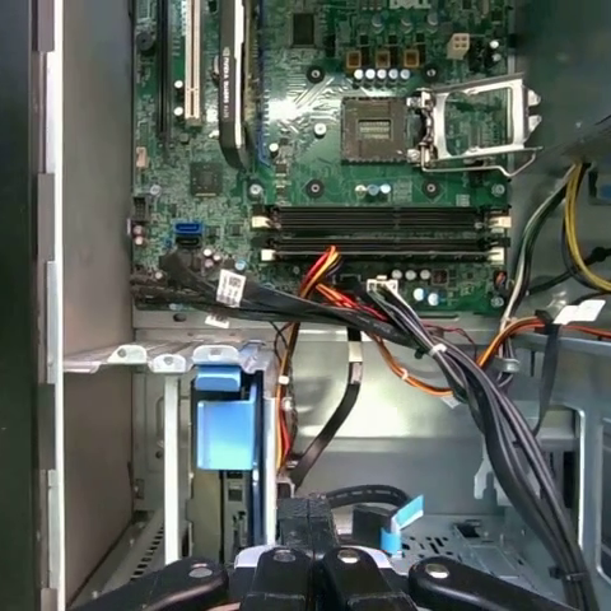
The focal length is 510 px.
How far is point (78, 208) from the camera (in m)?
0.250
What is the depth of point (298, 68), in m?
0.328
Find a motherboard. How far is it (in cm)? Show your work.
Location: (288, 143)
Edges: (136, 150), (498, 158)
Size in the image = sqrt((498 - 136)^2 + (158 - 150)^2) = 362 px
Real size ≈ 23.0 cm
Depth = focal length * real size / size in the image = 510 * 23.0 / 362 = 32.4 cm
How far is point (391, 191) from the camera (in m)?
0.327
